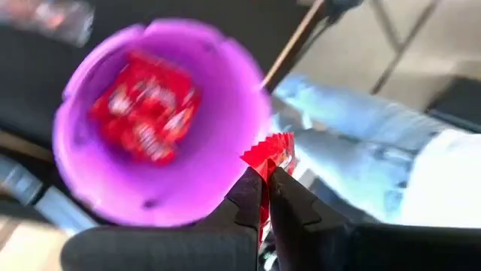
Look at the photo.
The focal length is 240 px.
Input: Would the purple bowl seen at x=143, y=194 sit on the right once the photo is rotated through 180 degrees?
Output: yes
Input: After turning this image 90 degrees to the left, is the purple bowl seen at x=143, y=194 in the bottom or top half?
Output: bottom
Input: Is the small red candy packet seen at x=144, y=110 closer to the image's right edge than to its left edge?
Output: no
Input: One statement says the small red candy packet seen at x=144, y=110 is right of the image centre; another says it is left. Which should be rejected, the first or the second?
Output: the first
